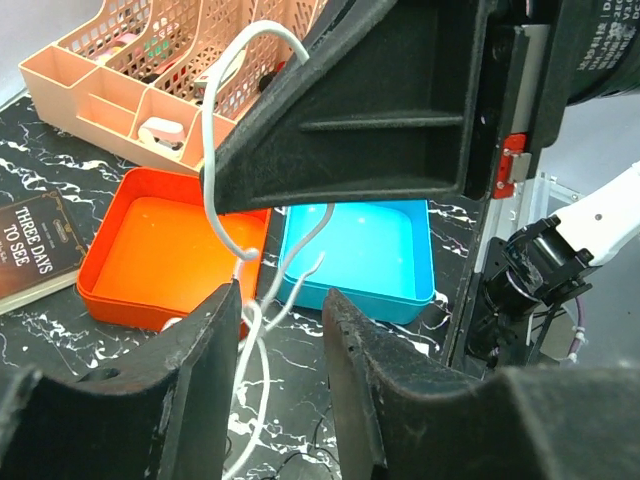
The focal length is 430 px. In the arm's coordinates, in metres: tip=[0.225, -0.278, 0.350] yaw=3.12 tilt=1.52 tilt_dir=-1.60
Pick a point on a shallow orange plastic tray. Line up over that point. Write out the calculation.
Shallow orange plastic tray: at (159, 260)
Going straight down, the gripper lands at: (226, 467)
Error right in the image ≈ -0.101 m
Error up in the image ≈ 0.224 m
Image right, in the arm's axes = (cos(yaw), sin(yaw)) = (cos(3.12), sin(3.12)) = (-1.000, 0.022)
Image up, in the arm's axes = (-sin(yaw), cos(yaw)) = (-0.022, -1.000)
Move = error right * image right + error up * image up = -0.101 * (-1.000, 0.022) + 0.224 * (-0.022, -1.000) = (0.096, -0.226) m
Goal = tip + move = (0.225, -0.278) + (0.096, -0.226) = (0.321, -0.504) m
Distance to move = sqrt(0.096^2 + (-0.226)^2) = 0.246 m
Lined up before the move (within 0.02 m)? 0.246 >= 0.02, so no
